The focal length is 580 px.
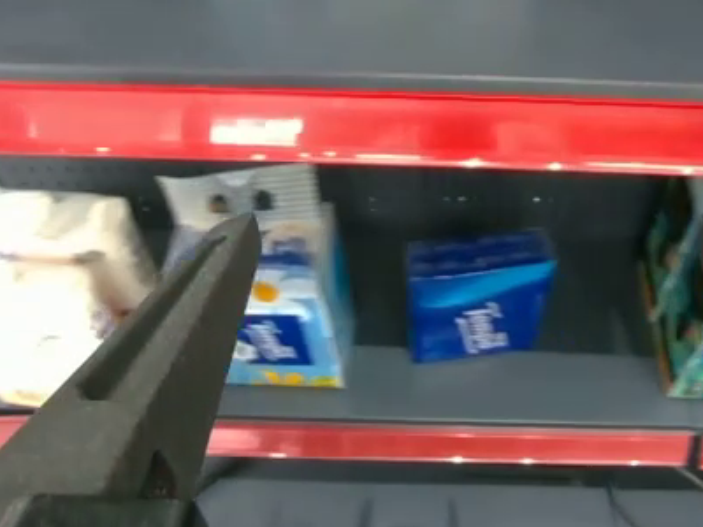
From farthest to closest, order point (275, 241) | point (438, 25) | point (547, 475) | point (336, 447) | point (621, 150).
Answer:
1. point (547, 475)
2. point (336, 447)
3. point (275, 241)
4. point (438, 25)
5. point (621, 150)

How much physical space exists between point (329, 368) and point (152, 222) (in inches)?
14.15

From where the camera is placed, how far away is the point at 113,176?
0.803 m

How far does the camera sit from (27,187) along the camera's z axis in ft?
2.756

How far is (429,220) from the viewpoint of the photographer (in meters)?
0.774

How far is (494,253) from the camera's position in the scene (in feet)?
1.849

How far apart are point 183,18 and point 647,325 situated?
58.4 centimetres

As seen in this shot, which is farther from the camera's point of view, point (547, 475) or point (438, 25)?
point (547, 475)

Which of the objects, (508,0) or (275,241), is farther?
(275,241)

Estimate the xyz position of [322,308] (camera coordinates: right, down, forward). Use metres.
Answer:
(-0.024, 0.042, 0.551)

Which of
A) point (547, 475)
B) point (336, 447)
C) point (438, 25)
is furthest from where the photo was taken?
point (547, 475)

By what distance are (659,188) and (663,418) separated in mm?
278

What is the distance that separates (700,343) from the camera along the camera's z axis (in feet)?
1.703

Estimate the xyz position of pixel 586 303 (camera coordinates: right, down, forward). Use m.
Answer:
(0.291, 0.050, 0.688)

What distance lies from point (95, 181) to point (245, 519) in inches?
22.37

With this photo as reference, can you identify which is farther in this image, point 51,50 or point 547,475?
point 547,475

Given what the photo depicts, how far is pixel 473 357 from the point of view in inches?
26.05

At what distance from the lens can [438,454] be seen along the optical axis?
62.1cm

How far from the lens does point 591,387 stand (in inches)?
24.42

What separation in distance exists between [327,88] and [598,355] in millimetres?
482

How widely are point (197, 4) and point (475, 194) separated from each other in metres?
0.433

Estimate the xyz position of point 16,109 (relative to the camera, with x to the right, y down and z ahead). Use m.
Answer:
(-0.185, -0.087, 0.356)

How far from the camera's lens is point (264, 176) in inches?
20.85
